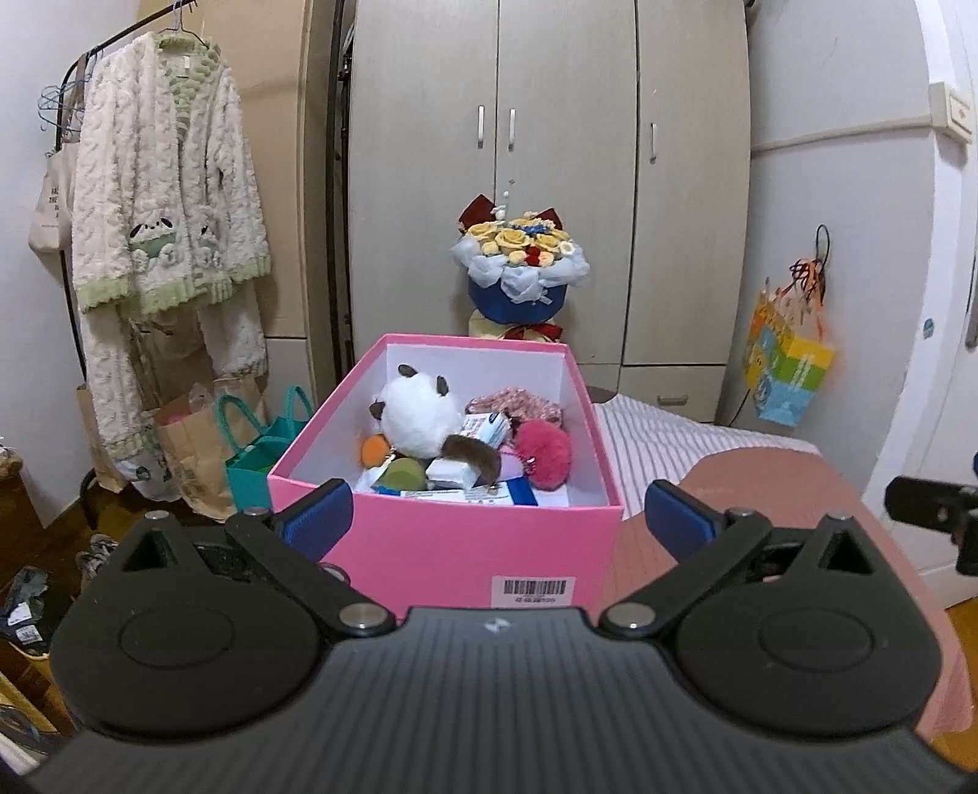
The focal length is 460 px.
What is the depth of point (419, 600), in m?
0.258
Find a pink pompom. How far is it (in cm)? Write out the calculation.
Position in the image: (541, 442)
Edges: (543, 419), (543, 490)
Apparent size = 490 - 419 = 71 px
Physical size ~ 6.4 cm
Distance from the camera = focal length * physical size / apparent size = 460 * 6.4 / 71 = 41.5 cm
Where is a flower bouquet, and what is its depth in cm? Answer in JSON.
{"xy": [521, 265], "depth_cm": 80.4}
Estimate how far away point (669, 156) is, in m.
0.979
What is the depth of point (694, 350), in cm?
117.5
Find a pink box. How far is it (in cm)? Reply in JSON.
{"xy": [405, 553], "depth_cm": 24.2}
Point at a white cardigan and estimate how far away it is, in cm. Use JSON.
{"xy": [168, 229], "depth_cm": 72.5}
